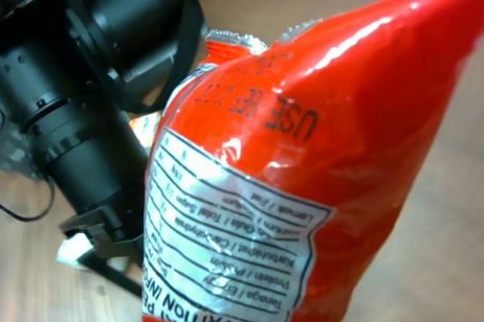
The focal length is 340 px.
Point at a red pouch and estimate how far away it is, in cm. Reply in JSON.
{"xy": [300, 125], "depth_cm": 6.0}
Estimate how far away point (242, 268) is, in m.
0.068
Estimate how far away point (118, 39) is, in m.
0.176
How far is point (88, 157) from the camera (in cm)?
18.1
